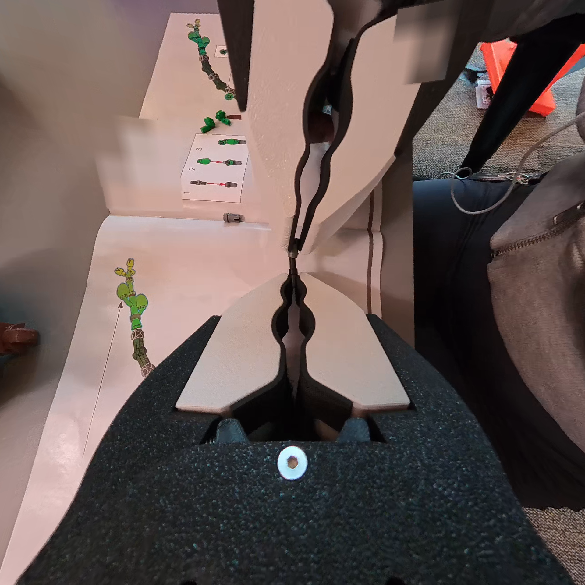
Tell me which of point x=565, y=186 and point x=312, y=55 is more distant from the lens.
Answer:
Point x=565, y=186, by depth.
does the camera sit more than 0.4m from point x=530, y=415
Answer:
No.
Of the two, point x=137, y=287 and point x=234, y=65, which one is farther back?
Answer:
Point x=137, y=287, it's more distant.
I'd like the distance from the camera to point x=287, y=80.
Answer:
0.086m, roughly.
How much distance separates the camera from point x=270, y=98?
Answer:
Around 0.088m.
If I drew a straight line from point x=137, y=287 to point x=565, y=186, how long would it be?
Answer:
Straight line: 0.320m.
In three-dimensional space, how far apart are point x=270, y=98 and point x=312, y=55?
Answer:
Close to 0.019m.
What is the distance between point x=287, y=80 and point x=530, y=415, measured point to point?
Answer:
Roughly 0.290m in a straight line.
